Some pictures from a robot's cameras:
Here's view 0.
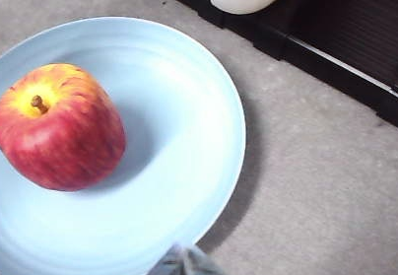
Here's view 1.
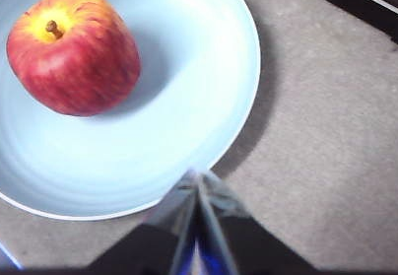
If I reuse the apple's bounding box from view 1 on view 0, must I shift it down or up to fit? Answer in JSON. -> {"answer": "down"}
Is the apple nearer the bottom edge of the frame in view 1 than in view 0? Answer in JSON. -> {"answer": "no"}
